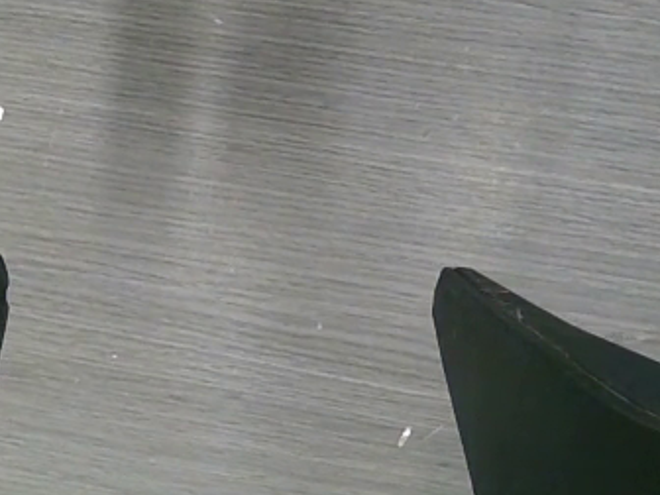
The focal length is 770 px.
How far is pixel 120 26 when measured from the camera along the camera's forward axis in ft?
0.792

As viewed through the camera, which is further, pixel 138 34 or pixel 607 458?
pixel 138 34

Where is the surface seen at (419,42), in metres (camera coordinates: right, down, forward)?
(0.028, -0.066, 0.248)

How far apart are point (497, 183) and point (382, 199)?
3.8 cm

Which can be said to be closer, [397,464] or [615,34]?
[615,34]

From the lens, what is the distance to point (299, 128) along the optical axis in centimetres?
25.5

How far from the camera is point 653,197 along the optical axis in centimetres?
26.8

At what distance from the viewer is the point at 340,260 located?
0.888 feet

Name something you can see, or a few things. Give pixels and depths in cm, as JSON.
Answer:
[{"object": "grey wood-grain table", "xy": [287, 16], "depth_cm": 24.3}]

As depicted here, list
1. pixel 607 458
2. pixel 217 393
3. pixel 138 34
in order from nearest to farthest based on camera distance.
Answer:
pixel 607 458 < pixel 138 34 < pixel 217 393

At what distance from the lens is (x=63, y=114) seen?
0.250 m

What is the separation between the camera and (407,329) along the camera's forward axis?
0.920 feet

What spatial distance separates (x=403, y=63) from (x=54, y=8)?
0.116 m

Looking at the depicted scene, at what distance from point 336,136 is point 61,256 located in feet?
0.348

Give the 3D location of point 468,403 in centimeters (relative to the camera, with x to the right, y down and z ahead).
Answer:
(2.3, 2.6, 13.5)

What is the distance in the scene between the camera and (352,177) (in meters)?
0.261

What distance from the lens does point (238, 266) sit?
0.886 ft

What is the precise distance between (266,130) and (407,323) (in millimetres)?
85
